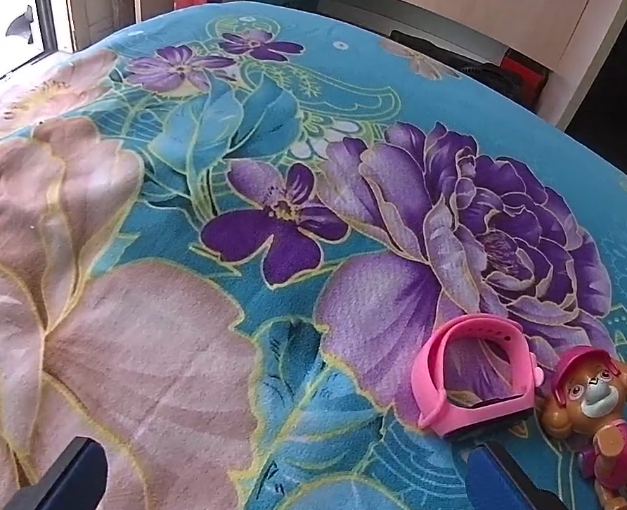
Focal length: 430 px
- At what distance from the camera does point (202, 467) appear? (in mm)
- 128 mm.
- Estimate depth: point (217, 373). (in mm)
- About 151 mm from the camera.
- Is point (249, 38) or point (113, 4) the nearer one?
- Point (249, 38), by the look of it.
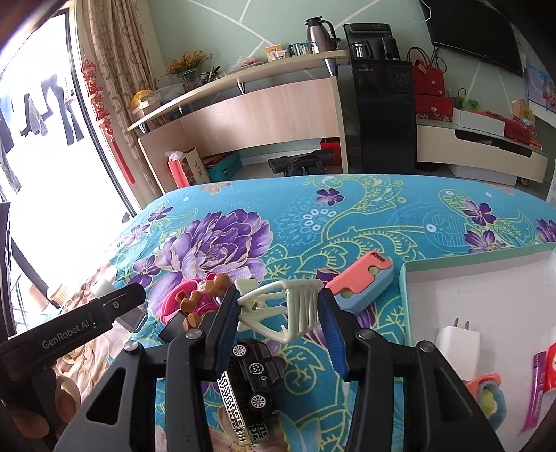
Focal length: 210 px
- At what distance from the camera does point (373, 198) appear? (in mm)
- 287 mm.
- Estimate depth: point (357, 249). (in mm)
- About 233 mm from the camera.
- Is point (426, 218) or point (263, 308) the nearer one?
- Point (263, 308), by the look of it.
